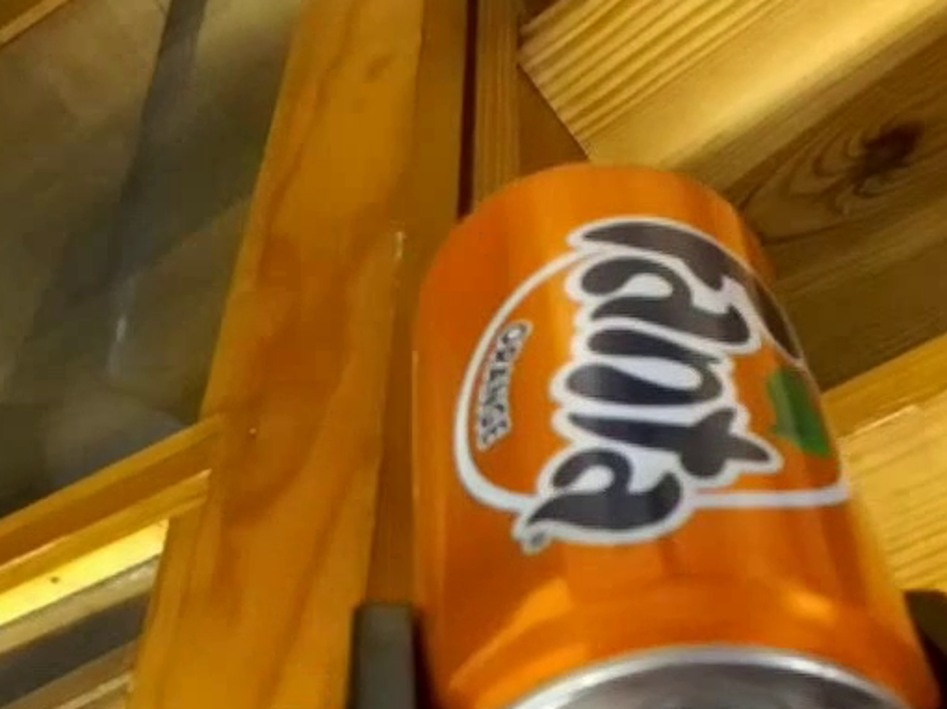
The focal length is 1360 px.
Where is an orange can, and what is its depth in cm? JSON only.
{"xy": [660, 470], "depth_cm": 15.0}
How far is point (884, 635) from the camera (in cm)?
14.0
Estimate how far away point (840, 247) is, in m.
0.689
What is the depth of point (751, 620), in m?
0.135
